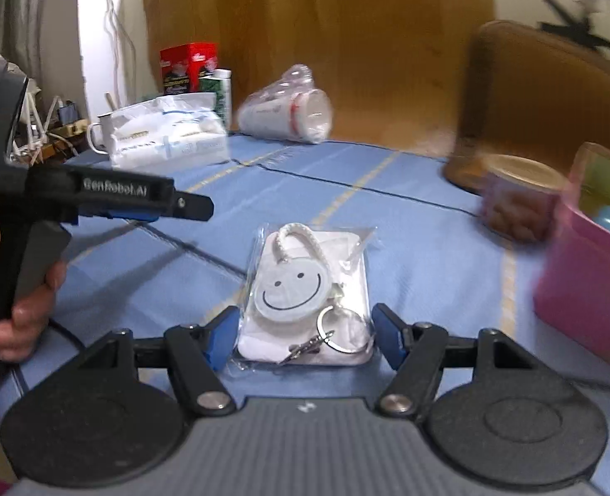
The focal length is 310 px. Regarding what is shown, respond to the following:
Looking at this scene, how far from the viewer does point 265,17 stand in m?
0.458

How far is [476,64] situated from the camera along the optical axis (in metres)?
0.346

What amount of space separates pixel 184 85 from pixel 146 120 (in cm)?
18.9

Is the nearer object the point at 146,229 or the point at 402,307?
the point at 402,307

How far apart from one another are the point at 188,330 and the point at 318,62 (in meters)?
0.524

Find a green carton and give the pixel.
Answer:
[221,92]

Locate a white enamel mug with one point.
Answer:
(99, 135)

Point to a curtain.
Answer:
(18, 21)

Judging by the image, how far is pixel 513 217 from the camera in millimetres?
207

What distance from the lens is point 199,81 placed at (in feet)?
1.522

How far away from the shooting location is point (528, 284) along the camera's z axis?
6.67 inches

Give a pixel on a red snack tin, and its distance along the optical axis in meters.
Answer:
(188, 67), 0.451 meters

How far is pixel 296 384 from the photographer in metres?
0.125

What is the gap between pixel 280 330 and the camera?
0.129 metres

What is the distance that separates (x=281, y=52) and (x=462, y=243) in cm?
48.1

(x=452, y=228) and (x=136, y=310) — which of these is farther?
(x=452, y=228)

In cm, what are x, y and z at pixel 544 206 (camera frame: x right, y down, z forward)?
(19.0, -3.0, 18.8)

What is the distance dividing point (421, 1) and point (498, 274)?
0.432m

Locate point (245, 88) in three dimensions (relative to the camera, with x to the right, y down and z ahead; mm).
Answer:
(-122, -323, 559)

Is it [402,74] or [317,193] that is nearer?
[317,193]

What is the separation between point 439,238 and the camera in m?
0.222
